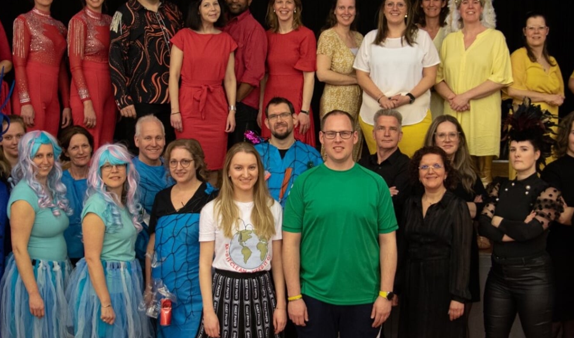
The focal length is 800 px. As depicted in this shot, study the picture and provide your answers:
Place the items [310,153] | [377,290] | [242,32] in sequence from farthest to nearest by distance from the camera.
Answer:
[242,32], [310,153], [377,290]

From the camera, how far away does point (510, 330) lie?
410 centimetres

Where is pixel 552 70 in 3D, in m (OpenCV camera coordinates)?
(1.66, -0.61, 4.92)

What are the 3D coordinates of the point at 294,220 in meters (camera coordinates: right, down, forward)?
(0.03, 0.22, 3.47)

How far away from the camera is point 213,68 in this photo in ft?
15.7

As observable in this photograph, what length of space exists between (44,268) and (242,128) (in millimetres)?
1814

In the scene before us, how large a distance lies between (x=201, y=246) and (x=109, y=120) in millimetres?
1908

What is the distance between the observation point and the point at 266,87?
5.11 m

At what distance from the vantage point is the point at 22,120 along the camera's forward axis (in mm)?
4271

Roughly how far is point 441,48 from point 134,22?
6.16 ft

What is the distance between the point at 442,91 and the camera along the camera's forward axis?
4.83 m

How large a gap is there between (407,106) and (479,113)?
45 centimetres

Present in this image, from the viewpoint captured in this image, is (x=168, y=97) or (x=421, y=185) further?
(x=168, y=97)

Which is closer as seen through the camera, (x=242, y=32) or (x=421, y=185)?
(x=421, y=185)

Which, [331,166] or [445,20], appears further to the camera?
[445,20]

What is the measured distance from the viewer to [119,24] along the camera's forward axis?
15.8ft

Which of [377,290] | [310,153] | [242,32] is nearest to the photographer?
[377,290]

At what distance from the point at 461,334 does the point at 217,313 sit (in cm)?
114

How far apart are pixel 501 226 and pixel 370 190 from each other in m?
0.68

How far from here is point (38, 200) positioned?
3661mm

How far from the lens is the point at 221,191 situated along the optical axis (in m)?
3.52

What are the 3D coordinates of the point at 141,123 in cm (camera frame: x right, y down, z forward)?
(-75, -23, 414)

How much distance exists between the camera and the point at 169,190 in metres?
3.80
